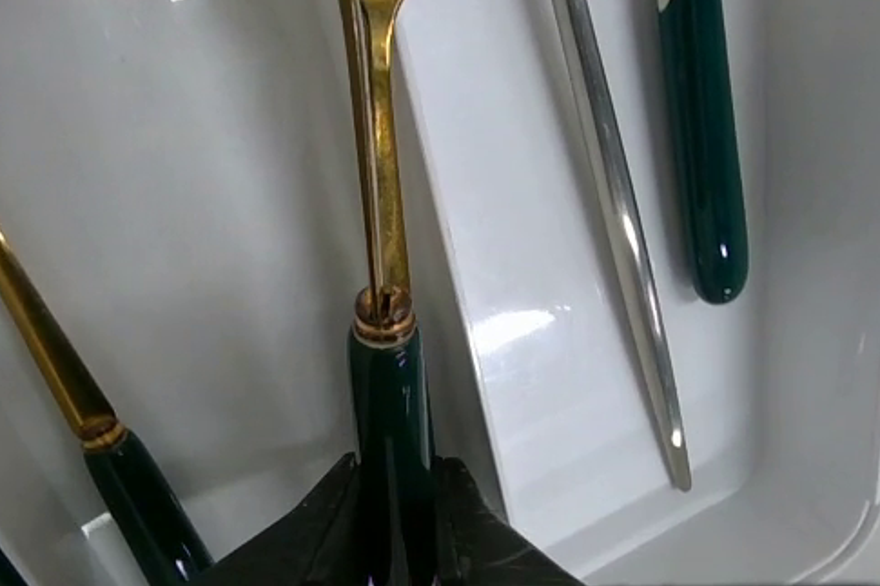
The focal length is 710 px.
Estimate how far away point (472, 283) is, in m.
0.154
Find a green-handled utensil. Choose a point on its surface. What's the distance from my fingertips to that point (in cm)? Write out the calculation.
Where the fingertips would meet: pixel (400, 470), depth ≈ 14.9 cm
Green-handled utensil: pixel (695, 51), depth ≈ 14.4 cm
Ahead = object depth − fingertip depth = 14.4 − 14.9 = -0.5 cm
Right of the fingertips ≈ 6.1 cm
Down from the fingertips ≈ -8.6 cm
Total distance = √(ahead² + right² + down²) = √((-0.5)² + 6.1² + (-8.6)²) = 10.6 cm
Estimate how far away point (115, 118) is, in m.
0.113
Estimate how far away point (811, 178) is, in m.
0.166
